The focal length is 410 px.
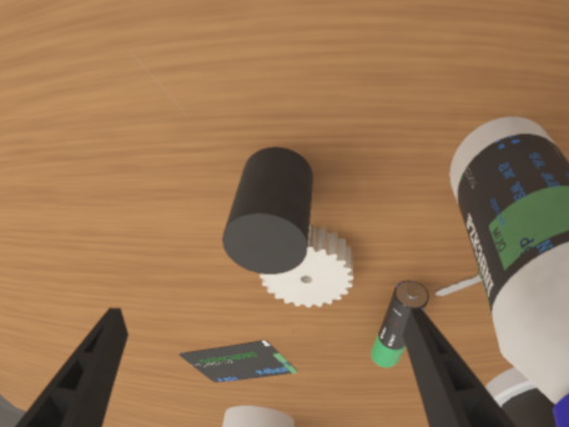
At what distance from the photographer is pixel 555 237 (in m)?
0.104

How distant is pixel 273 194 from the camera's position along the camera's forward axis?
0.153m

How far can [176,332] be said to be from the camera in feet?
0.967

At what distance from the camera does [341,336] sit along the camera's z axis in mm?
273

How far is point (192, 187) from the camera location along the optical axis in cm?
19.9

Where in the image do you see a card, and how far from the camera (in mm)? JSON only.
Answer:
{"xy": [240, 361], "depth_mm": 311}

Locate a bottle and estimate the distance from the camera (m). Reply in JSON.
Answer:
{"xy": [554, 280], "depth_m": 0.096}

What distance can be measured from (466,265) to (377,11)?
0.492 ft

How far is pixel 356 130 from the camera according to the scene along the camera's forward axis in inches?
6.67

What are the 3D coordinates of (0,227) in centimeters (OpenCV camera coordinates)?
(-20.4, 1.2, 24.2)

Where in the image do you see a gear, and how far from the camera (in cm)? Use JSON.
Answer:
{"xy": [316, 272], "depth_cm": 20.7}

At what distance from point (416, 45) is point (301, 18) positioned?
0.046m

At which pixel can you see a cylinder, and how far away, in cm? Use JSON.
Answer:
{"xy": [271, 212], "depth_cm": 14.5}

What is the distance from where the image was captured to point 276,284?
0.216 m

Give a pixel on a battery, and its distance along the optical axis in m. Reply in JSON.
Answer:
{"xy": [396, 322], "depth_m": 0.225}

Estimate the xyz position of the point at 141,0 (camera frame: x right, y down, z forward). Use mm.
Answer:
(-57, -84, 139)

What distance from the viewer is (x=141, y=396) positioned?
403 mm

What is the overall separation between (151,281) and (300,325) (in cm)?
10.4

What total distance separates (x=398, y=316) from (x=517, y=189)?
11.8 centimetres
